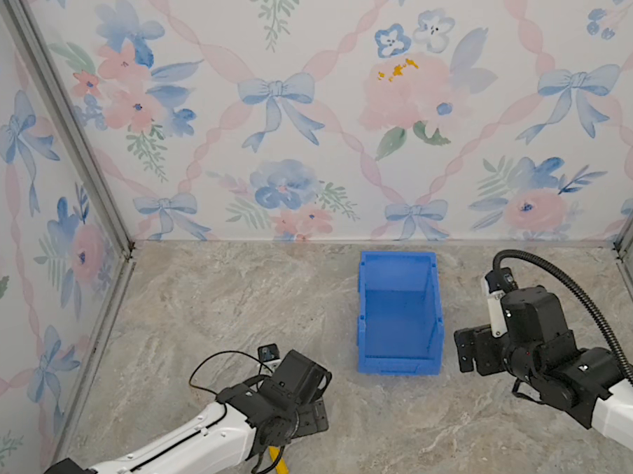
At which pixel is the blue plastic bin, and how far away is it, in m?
(390, 284), 1.112 m
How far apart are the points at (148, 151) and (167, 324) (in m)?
0.358
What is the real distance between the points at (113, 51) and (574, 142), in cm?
88.3
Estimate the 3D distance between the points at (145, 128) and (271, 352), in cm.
55.1
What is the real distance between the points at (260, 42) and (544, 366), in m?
0.710
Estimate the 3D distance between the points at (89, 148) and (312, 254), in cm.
50.5
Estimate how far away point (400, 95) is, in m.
0.979
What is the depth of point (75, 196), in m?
1.064
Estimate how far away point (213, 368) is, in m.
1.021
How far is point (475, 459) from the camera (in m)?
0.904
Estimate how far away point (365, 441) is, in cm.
92.9
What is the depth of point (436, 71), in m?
0.939
